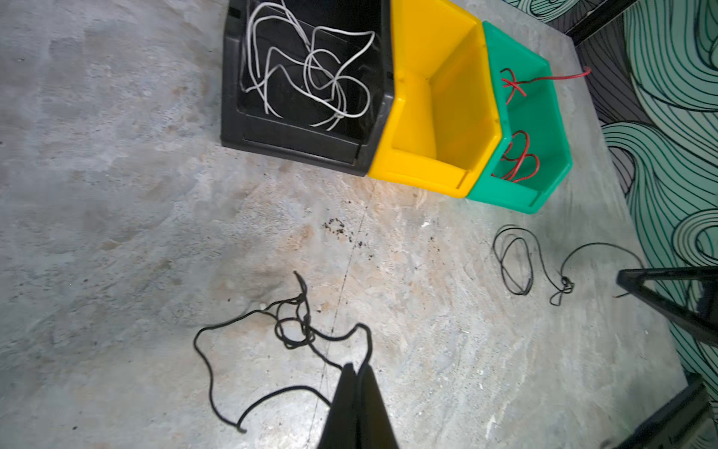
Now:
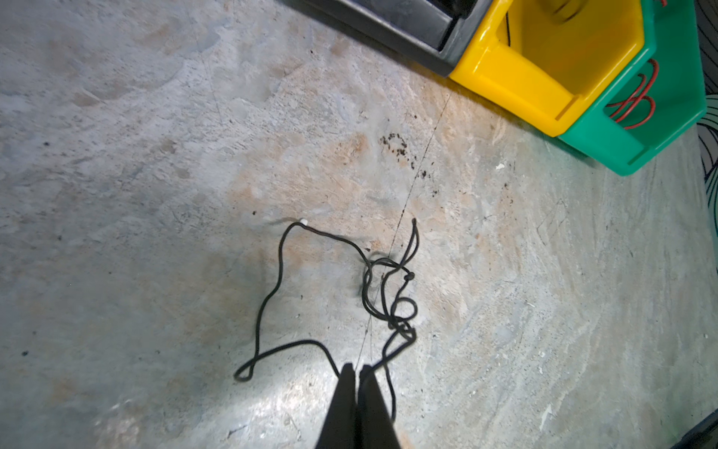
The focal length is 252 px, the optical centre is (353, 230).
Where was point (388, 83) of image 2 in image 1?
[325, 182]
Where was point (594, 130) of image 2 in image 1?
[490, 189]
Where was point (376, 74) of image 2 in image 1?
[315, 177]
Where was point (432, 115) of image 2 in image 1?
[363, 198]
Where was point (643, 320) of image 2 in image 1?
[577, 328]
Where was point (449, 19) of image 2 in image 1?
[356, 144]
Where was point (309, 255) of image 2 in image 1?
[272, 324]
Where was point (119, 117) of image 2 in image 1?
[132, 252]
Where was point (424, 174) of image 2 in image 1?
[360, 244]
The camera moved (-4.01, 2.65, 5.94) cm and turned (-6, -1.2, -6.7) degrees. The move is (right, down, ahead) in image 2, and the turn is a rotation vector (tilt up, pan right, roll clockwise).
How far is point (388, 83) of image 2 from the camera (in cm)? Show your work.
Same point in image 1: (325, 182)
Lens distortion: small, but non-square pixels can throw off triangulation
Depth ≈ 17.9 cm
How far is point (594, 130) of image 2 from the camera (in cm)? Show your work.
Same point in image 1: (490, 189)
Lens distortion: small
With the camera's turn undone = (490, 189) rotated by (6, 1.2, 6.7) degrees = (505, 178)
Shift in x = 505 − 594 = -89 px
Pixels from centre = 505 − 353 = 152 px
Depth = (focal length × move right − pixels from centre × move ahead) ÷ shift = (252 × (-4.01) − 152 × 5.94) ÷ (-89) = (-1010.52 − 902.88) ÷ (-89) = -1913.4 ÷ (-89) = 21.5 cm
